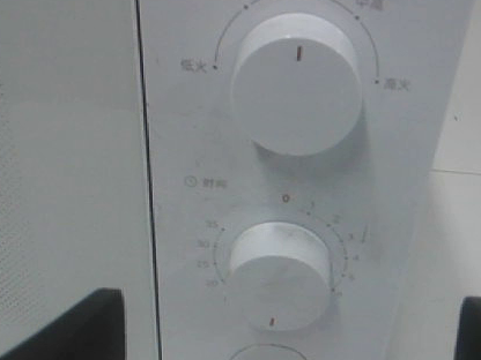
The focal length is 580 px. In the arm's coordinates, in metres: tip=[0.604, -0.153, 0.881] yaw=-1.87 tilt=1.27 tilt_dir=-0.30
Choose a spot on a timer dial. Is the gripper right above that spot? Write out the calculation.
Timer dial: pixel (280, 265)
Going straight down, the gripper lands: below the image
Gap right in the image ≈ -0.003 m
Gap up in the image ≈ 0.059 m
Image right, in the arm's axes = (cos(yaw), sin(yaw)) = (cos(-1.87), sin(-1.87)) = (-0.295, -0.956)
Image up, in the arm's axes = (-sin(yaw), cos(yaw)) = (0.956, -0.295)
Move = gap right · image right + gap up · image up = -0.003 · (-0.295, -0.956) + 0.059 · (0.956, -0.295) = (0.057, -0.015) m
Target = tip + move = (0.604, -0.153) + (0.057, -0.015) = (0.661, -0.168) m
Length of the move = √(0.057² + (-0.015)²) = 0.059 m
Lined up (within 0.02 m)? 0.059 ≥ 0.02, so no
